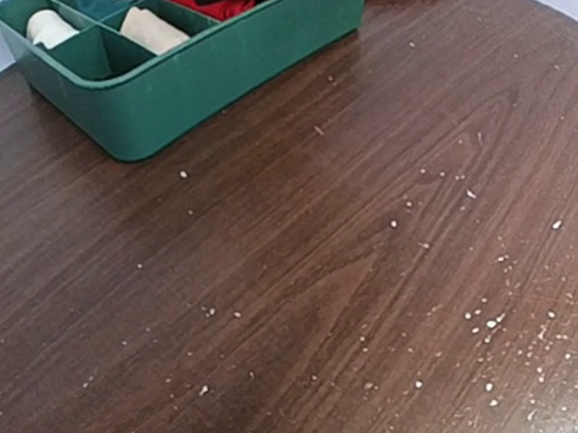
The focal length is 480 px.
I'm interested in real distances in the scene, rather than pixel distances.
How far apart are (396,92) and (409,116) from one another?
3.3 centimetres

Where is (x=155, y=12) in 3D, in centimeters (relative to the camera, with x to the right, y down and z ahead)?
(-11.6, -18.0, 38.8)

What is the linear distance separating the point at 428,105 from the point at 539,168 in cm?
10.7

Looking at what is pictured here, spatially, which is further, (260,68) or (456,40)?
(456,40)

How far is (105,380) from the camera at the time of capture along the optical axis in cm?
24.7

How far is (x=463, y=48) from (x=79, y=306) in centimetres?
42.2

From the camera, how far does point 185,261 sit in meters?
0.296

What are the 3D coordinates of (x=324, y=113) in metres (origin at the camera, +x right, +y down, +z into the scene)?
(0.029, -0.082, 0.382)

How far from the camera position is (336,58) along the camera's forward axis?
432mm

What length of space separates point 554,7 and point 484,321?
0.496 m

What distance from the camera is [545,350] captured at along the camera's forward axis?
0.839 ft

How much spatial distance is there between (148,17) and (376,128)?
0.668ft

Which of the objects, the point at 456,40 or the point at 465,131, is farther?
the point at 456,40

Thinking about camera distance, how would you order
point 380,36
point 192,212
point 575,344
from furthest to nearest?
point 380,36, point 192,212, point 575,344

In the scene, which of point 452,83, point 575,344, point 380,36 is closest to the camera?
point 575,344

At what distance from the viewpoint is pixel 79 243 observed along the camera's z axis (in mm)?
306

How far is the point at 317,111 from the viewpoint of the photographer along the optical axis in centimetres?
38.5

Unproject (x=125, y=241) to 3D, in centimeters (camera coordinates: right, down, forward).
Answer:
(-10.8, 1.6, 30.6)

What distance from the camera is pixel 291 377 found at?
250 mm

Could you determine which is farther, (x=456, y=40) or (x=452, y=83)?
(x=456, y=40)

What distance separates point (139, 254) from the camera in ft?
0.984

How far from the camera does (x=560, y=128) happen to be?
1.250 feet

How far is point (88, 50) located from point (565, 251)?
0.400 meters
